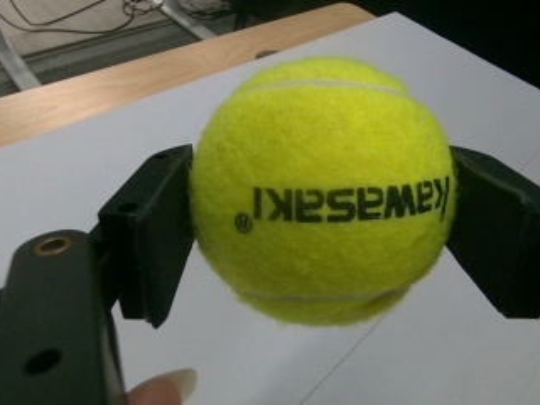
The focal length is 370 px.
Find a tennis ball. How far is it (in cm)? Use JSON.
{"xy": [321, 179], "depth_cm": 6.2}
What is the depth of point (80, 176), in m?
0.291
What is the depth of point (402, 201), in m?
0.065
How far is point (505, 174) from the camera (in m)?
0.085
